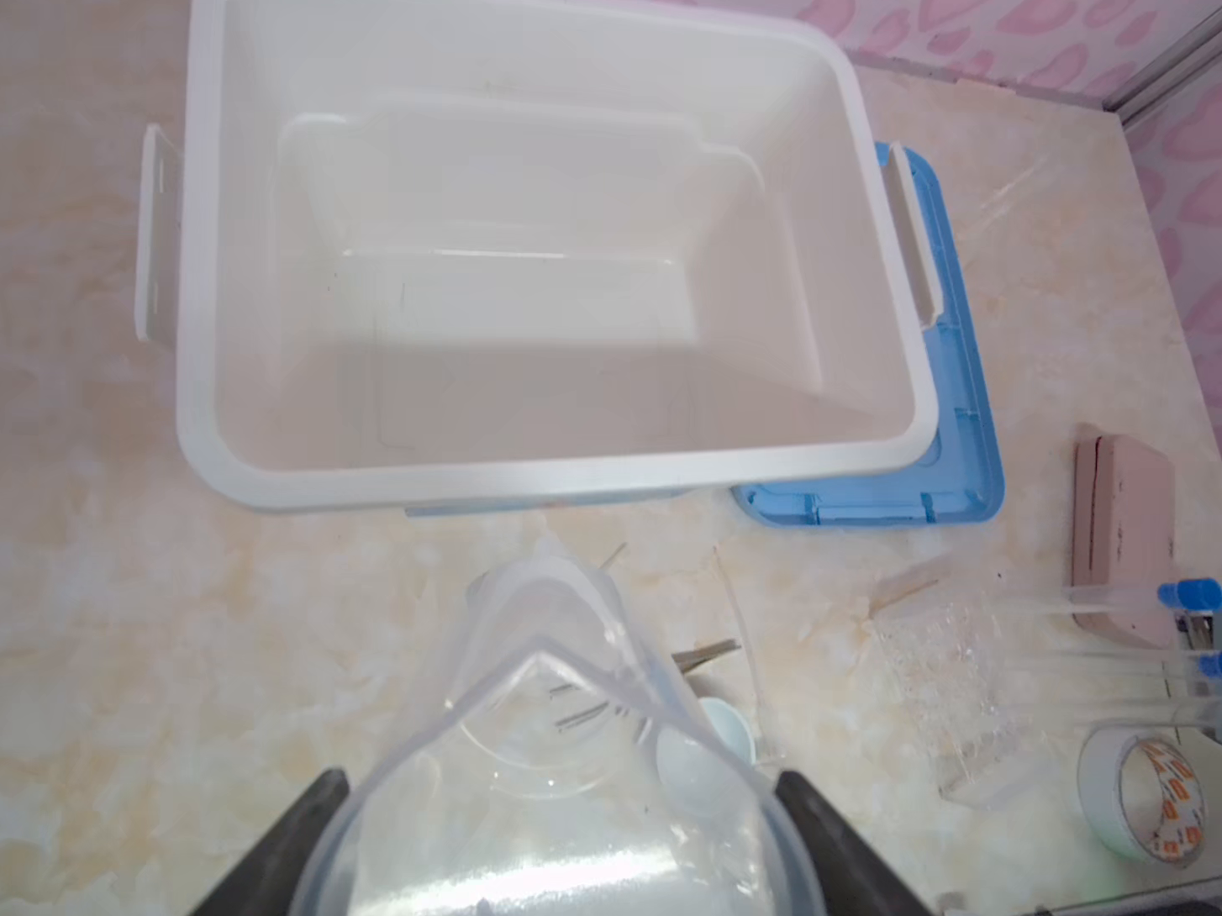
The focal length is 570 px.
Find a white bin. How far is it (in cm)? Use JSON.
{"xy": [529, 262], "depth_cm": 43.1}
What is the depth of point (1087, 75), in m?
0.633
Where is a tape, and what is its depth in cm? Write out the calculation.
Position in the image: (1173, 840)
Edge pixels: (1132, 858), (1150, 737)
Apparent span = √((1150 - 1132)² + (858 - 737)²) = 122 px
Actual span ≈ 9.4 cm
Distance = focal length · actual span / apparent span = 570 · 9.4 / 122 = 43.9 cm
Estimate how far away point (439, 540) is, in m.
0.377
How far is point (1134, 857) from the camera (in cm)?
41.8
